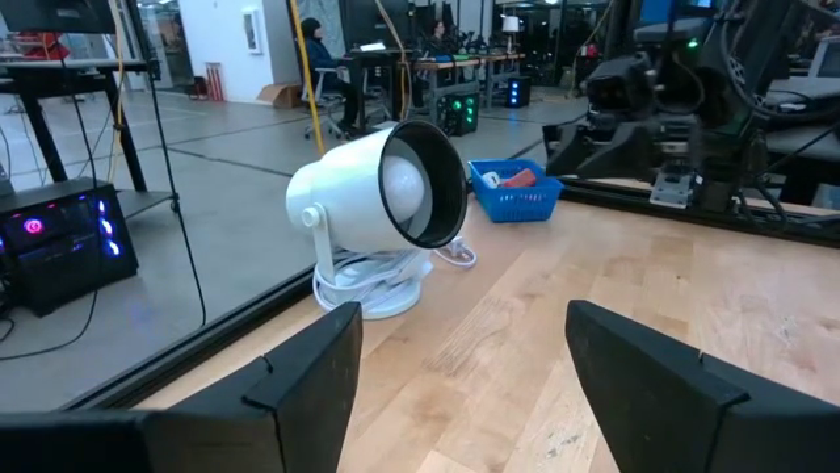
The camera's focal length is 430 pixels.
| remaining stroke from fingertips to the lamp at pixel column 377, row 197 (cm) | 21.6 |
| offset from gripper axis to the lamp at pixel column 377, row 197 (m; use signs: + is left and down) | [0.046, 0.024] |
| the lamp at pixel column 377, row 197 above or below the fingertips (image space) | above |
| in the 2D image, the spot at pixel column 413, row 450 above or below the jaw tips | below |
